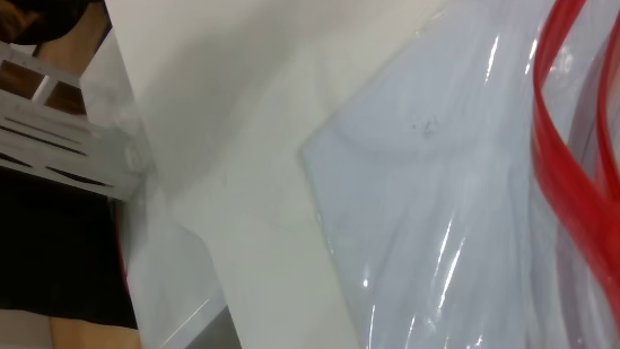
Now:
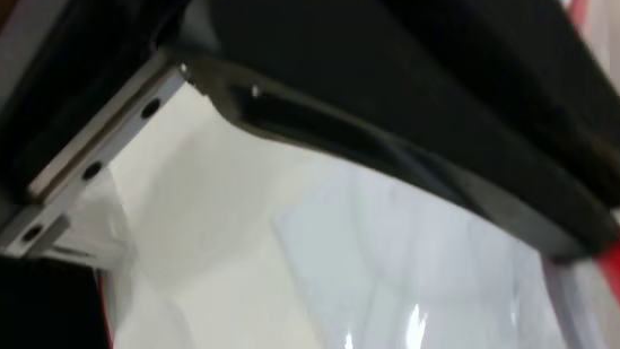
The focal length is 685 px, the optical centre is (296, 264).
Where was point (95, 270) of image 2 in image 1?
[110, 201]
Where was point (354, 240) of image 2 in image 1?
[397, 175]
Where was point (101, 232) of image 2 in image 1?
[117, 159]
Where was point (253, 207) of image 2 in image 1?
[287, 136]
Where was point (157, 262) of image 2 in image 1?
[182, 191]
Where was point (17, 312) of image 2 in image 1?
[31, 236]
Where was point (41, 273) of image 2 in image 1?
[55, 198]
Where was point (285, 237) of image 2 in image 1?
[321, 170]
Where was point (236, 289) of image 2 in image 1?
[266, 223]
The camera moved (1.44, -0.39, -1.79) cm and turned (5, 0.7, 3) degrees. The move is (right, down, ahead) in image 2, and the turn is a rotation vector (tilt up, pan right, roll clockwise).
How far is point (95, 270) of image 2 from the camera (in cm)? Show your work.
Match in image 1: (110, 201)
Lens distortion: small
Corrected for the turn = (110, 201) rotated by (-5, -0.7, -3) degrees = (100, 271)
Parallax in x = 100 - 95 = 5 px, too small to triangulate
Depth ≈ 117.9 cm
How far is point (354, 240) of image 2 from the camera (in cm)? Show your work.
Match in image 1: (397, 175)
Lens distortion: small
Corrected for the turn = (397, 175) rotated by (-5, -0.7, -3) degrees = (385, 230)
Parallax in x = 385 - 354 = 31 px
Pixels from centre = 385 - 296 = 89 px
Depth = (focal length × move right - pixels from centre × move ahead) / parallax = (685 × 1.44 - 89 × (-1.79)) / 31 = (986.4 - (-159.31)) / 31 = 1145.71 / 31 = 37.0 cm
